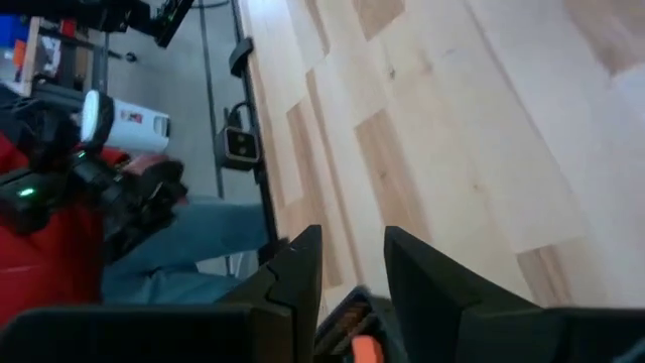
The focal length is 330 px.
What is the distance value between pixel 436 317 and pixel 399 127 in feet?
0.767

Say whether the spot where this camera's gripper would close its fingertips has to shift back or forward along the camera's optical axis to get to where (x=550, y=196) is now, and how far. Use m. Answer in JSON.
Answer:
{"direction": "forward", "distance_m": 0.092}

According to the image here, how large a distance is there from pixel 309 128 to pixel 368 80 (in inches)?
3.40

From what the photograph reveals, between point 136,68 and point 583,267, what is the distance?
15.192 feet

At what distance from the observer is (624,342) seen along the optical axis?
35 mm

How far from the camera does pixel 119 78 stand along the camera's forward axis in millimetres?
3556

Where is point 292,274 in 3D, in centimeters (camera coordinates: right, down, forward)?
(-0.6, 2.0, 7.0)

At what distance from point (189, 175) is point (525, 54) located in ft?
8.645

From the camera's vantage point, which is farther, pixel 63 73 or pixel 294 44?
pixel 63 73

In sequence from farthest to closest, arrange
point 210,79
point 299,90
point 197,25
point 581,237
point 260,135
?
1. point 197,25
2. point 210,79
3. point 260,135
4. point 299,90
5. point 581,237

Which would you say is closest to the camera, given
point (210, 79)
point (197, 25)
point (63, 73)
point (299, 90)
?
point (299, 90)

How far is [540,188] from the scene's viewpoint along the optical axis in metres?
0.206

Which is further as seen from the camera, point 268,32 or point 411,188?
point 268,32

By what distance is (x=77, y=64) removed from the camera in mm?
3351

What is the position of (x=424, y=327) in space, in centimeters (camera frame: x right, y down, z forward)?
(2.3, 3.2, 7.3)

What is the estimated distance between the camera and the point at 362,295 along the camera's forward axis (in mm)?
235

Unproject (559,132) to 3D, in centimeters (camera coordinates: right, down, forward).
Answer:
(14.8, -3.1, 20.2)

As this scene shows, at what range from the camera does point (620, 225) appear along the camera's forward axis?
0.177 m

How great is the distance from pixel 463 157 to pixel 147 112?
3.184 meters

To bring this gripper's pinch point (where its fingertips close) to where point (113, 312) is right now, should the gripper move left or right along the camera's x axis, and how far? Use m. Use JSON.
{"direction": "left", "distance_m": 0.033}

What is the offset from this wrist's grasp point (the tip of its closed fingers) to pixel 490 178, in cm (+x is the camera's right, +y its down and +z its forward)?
(10.7, -2.1, 11.8)

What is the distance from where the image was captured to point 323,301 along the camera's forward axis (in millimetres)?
322

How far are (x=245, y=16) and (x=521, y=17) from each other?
40.0 centimetres

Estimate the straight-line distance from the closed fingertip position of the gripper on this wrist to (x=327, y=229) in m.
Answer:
0.224

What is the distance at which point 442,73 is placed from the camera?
0.262 metres

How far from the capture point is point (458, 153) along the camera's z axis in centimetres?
24.6

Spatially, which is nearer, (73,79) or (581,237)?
(581,237)
